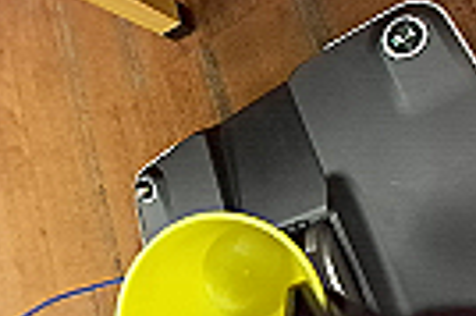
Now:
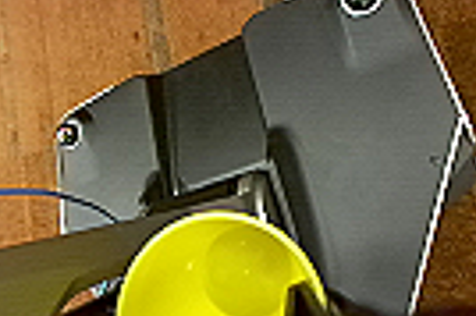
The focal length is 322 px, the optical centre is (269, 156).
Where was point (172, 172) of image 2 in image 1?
hidden
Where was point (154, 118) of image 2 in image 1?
[217, 171]
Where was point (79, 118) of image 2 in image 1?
[152, 175]
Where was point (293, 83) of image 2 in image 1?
[345, 130]
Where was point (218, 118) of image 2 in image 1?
[275, 166]
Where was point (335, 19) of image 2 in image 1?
[379, 63]
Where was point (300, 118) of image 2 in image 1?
[356, 165]
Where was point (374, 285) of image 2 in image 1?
out of view
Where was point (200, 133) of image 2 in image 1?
[260, 180]
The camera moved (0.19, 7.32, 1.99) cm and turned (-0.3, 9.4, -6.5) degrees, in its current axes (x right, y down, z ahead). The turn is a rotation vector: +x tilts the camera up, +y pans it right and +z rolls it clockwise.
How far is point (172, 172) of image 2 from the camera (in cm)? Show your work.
Same point in image 1: hidden, so can't triangulate
Estimated depth ≈ 55.2 cm
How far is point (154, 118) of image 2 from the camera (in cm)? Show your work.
Same point in image 1: (217, 171)
Lens distortion: small
Corrected for the turn = (217, 171) rotated by (0.3, -9.4, 6.5) degrees = (160, 161)
Parallax in y = 161 − 118 = 43 px
Pixels from centre = 161 − 156 = 5 px
Depth = (focal length × move down − pixels from centre × move ahead) ÷ parallax = (322 × 7.32 − 5 × 1.99) ÷ 43 = (2357.04 − 9.95) ÷ 43 = 2347.09 ÷ 43 = 54.6 cm
